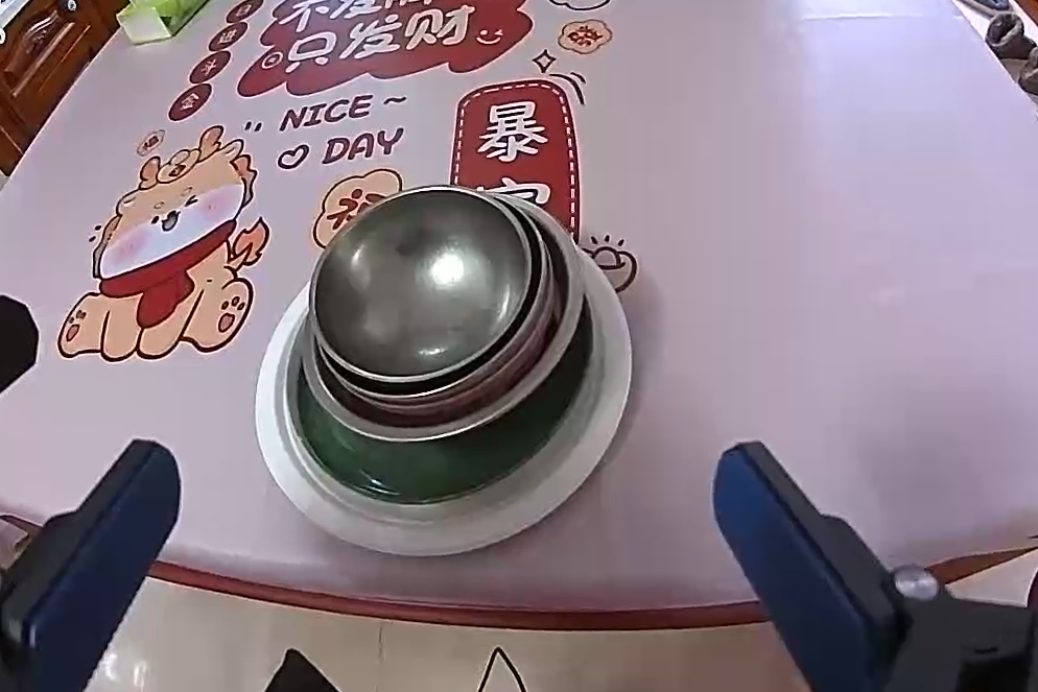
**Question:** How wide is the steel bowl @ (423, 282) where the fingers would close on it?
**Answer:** Around 11.2 centimeters

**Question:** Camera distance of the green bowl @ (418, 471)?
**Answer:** Around 29.0 centimeters

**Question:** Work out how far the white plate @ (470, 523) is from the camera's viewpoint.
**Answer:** Around 30.2 centimeters

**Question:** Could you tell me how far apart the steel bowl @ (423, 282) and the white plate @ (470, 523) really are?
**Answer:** Around 12.4 centimeters

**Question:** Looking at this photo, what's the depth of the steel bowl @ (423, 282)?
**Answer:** Around 30.8 centimeters

